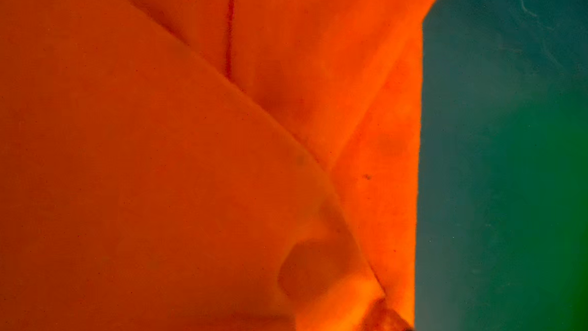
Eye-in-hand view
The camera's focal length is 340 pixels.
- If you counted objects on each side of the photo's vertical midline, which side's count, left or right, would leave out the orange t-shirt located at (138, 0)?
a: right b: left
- a: right
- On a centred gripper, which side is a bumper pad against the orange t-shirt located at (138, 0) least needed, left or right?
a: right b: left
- a: right
